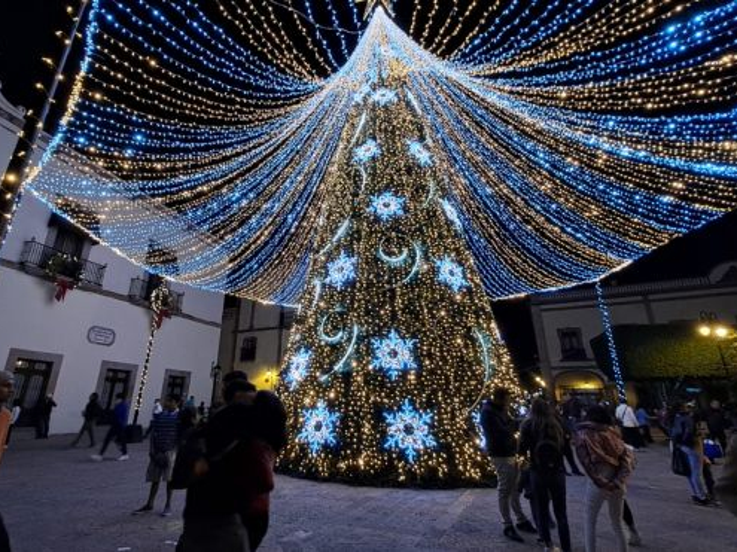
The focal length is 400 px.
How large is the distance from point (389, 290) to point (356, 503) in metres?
3.21

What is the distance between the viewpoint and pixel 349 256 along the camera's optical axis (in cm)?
714

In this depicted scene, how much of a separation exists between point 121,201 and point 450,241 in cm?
1227

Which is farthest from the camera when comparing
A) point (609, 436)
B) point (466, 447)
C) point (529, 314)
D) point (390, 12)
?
point (529, 314)

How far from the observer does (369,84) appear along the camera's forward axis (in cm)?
808

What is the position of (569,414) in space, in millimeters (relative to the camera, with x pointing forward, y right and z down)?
(11738, 5663, 3929)

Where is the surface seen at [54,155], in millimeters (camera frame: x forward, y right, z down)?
(10764, -8970, -3445)

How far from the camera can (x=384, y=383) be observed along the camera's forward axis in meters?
6.27

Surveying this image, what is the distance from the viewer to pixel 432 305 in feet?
22.2

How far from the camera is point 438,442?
603 centimetres

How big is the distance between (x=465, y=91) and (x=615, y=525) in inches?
259

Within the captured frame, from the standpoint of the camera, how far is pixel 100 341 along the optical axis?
42.6 feet

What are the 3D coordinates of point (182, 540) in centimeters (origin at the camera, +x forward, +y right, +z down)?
(203, -98, 139)

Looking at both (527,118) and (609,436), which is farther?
(527,118)

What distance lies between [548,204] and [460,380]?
4.87 m

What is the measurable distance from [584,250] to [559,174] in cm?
345

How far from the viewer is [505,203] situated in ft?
31.9

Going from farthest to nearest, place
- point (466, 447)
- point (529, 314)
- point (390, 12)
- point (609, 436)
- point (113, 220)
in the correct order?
point (529, 314)
point (113, 220)
point (390, 12)
point (466, 447)
point (609, 436)

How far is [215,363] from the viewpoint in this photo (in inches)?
704

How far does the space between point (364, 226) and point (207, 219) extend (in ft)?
24.9

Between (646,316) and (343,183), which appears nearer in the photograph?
(343,183)

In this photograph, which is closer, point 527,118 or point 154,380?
point 527,118

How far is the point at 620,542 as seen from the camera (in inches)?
132
